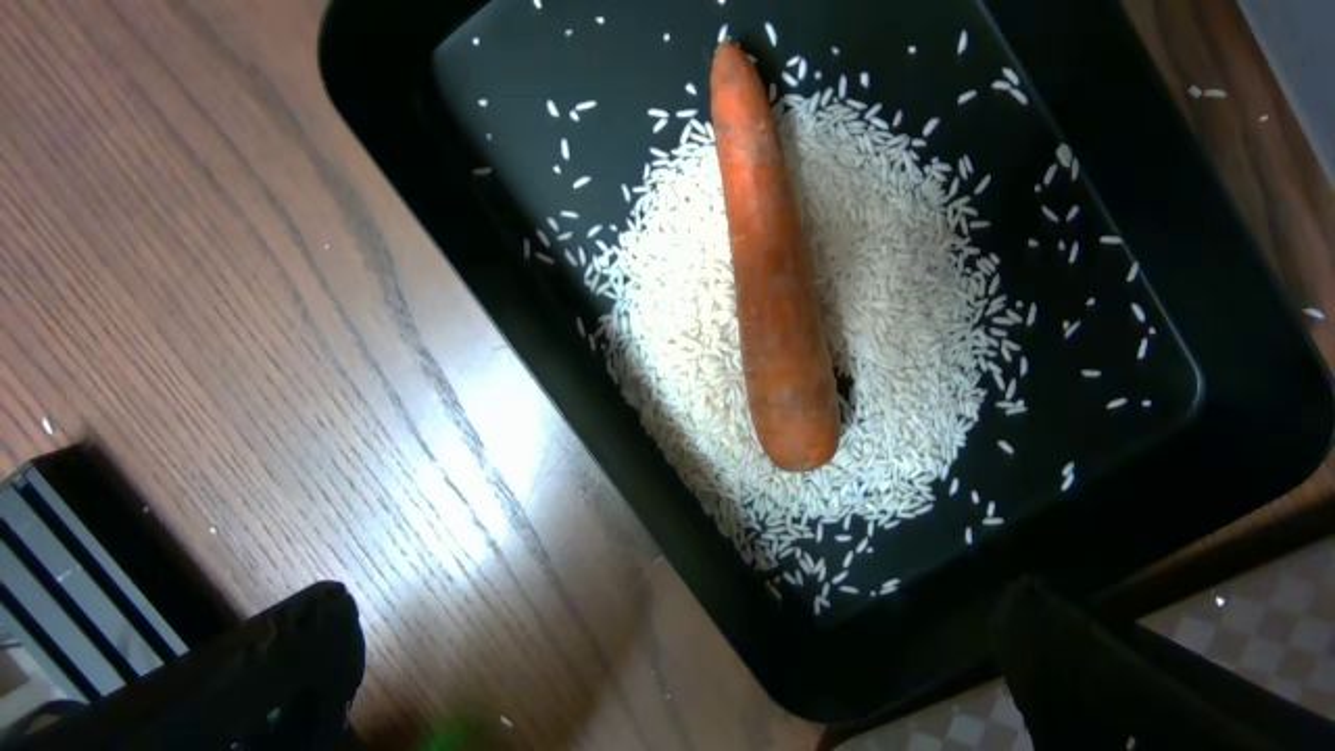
Query: From where this photo was taken, how far away is the carrot at pixel (785,353) (centimetres)?
Result: 20.9 centimeters
Query: Does the carrot at pixel (785,353) stretch wider than 4 centimeters?
Result: no
Query: The carrot at pixel (785,353) — real length (centimetres)?
Result: 12.8 centimeters
